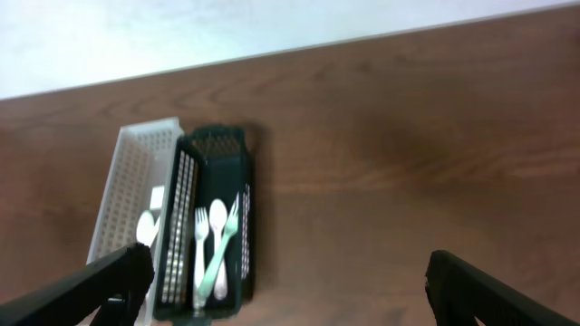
Sideways distance, fingertips to the spoon at (218, 211)?
=> Left by 123 mm
Tell me how much farther the gripper must advance to line up with the spoon at (218, 211).
=> Approximately 362 mm
